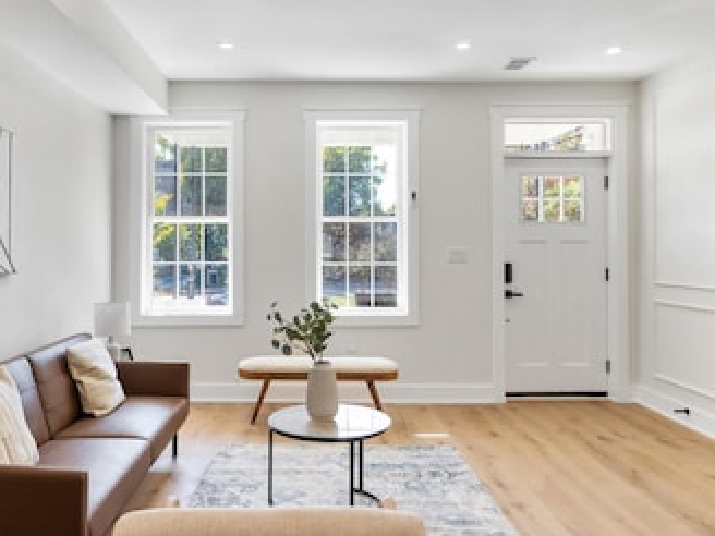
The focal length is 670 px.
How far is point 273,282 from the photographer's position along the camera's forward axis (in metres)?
5.42

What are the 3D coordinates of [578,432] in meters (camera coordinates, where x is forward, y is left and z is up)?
(4.78, -1.50, -1.12)

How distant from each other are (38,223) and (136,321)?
169 centimetres

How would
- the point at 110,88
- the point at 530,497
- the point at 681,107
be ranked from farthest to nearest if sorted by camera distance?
1. the point at 681,107
2. the point at 110,88
3. the point at 530,497

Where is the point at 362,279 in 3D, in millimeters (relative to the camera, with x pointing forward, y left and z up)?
(5595, -27, -94)

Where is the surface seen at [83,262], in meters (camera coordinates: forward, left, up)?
(4.64, 1.98, 0.04)

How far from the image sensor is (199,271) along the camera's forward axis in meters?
5.44

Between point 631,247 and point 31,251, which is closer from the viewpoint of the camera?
point 31,251

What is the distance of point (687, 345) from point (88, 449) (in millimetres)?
4169

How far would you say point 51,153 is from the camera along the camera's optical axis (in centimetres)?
400

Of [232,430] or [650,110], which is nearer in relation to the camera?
[232,430]

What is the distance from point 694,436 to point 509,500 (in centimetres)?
196

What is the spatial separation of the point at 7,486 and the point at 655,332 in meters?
4.82

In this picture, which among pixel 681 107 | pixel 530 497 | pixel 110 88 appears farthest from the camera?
pixel 681 107

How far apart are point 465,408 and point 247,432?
1819mm

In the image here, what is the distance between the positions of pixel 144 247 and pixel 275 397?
1.64 meters

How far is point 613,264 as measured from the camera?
5.70m

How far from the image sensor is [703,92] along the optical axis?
15.8ft

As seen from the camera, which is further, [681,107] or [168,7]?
[681,107]

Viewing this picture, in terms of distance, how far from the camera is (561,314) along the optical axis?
5753 millimetres

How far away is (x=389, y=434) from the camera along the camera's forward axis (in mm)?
4645

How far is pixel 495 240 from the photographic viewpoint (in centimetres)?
558

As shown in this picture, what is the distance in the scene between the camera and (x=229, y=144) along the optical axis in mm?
5409
